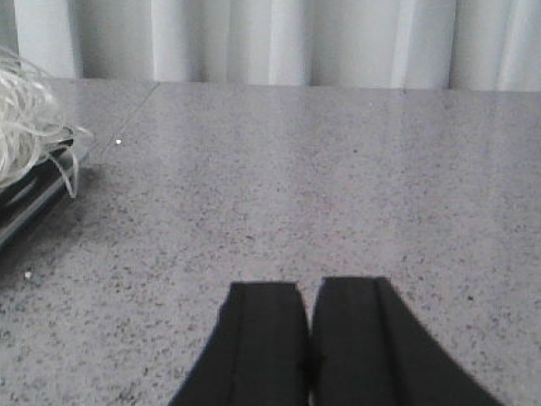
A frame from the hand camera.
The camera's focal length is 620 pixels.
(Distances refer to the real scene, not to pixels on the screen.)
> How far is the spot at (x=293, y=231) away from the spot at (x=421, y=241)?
0.076 meters.
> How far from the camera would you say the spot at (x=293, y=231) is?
0.374 meters.
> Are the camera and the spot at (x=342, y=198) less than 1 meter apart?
Yes.
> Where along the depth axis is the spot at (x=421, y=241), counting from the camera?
0.364 meters.
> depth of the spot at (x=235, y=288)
0.105 meters.
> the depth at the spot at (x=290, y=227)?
0.377 meters.
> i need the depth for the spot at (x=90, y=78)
0.692 meters.
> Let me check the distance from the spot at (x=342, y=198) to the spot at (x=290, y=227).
0.056 meters.
